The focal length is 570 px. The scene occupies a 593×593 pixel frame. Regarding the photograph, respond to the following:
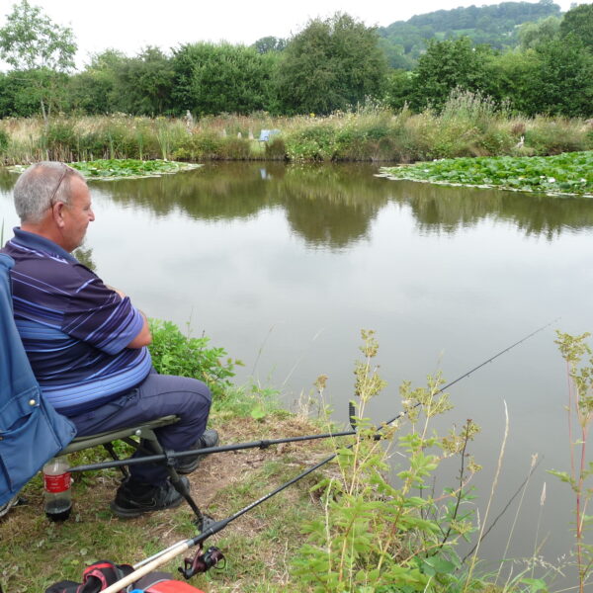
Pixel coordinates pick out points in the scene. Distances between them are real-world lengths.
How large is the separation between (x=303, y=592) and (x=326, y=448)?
949 millimetres

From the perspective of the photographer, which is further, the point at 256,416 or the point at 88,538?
the point at 256,416

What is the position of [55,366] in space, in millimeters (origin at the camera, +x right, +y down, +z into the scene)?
(-776, 225, 1831)

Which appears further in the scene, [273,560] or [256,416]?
[256,416]

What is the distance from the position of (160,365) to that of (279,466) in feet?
2.88

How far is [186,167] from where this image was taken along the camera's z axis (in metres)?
15.4

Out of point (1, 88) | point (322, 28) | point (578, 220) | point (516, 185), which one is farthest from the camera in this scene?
point (1, 88)

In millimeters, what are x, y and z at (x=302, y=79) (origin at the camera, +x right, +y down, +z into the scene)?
(300, -10116, 26484)

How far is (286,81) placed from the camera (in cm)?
2686

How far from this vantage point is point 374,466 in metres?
1.76

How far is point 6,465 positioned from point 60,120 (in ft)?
56.8

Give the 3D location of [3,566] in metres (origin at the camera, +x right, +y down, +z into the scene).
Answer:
(-1.01, 0.93, 1.96)

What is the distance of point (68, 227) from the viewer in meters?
1.93

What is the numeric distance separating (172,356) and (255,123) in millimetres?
18813

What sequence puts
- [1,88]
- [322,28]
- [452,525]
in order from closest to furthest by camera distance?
[452,525]
[322,28]
[1,88]

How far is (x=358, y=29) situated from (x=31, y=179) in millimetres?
28120

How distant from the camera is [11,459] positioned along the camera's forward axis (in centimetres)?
157

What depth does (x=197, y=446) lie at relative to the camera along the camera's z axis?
101 inches

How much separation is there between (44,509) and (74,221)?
1.15m

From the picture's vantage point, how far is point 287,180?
12.6 m

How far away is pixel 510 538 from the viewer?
2.23 metres

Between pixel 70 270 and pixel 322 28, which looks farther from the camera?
pixel 322 28

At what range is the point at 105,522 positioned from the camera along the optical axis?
87.7 inches
